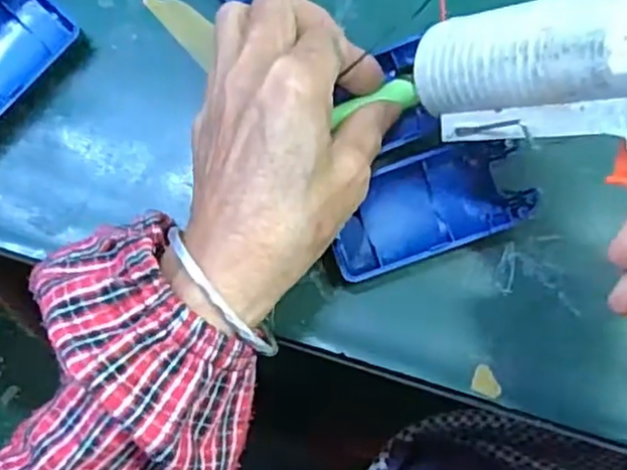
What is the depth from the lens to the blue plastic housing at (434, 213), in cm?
31.5
